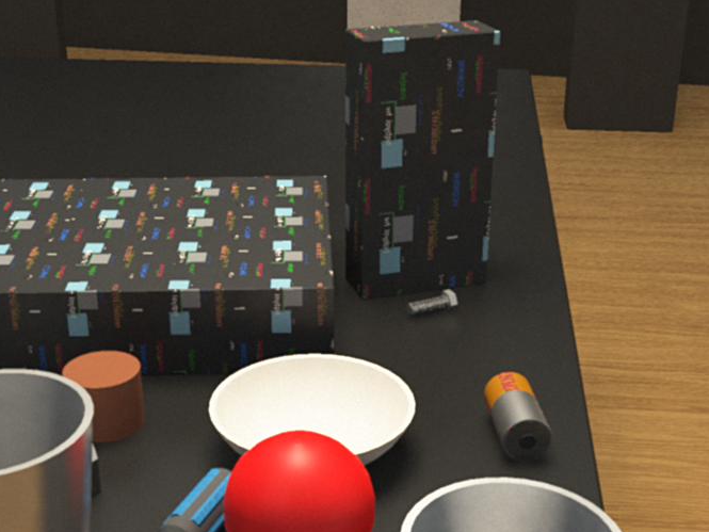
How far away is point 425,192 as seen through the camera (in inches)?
29.43

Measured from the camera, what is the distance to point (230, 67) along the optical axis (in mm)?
1377

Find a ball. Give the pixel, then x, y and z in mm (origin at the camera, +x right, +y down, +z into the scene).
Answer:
[299, 508], at (-23, 99, 459)

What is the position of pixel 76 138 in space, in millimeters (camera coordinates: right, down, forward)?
(-276, -127, 1107)

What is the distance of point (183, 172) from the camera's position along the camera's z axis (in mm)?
1012

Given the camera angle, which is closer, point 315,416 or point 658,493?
point 315,416

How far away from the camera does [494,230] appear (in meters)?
0.883

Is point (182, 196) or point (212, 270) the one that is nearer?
point (212, 270)

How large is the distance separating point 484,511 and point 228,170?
638 millimetres

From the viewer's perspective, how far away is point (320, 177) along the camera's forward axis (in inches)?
32.54

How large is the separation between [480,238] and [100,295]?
26.9 cm

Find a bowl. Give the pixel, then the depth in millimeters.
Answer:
[313,403], 625 millimeters

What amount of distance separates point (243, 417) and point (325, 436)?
12.3 cm

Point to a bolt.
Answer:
(434,303)

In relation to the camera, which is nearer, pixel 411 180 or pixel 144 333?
pixel 144 333

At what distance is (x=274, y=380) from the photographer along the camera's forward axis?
62.5 cm

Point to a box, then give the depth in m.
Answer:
(125, 271), 0.669 m

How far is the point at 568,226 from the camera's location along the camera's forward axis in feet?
8.328

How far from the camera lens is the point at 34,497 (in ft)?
1.291

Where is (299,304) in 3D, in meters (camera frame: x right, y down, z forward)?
(-0.032, 0.022, 0.652)

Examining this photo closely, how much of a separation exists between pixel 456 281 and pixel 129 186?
245 millimetres
